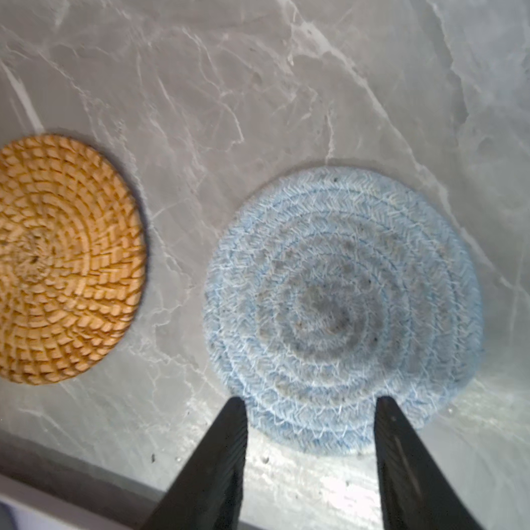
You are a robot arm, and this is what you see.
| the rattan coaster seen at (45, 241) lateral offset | left: 12.6 cm |
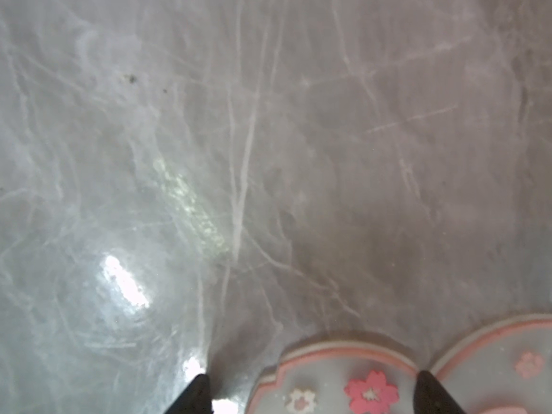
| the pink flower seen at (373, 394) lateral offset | right: 1.8 cm |
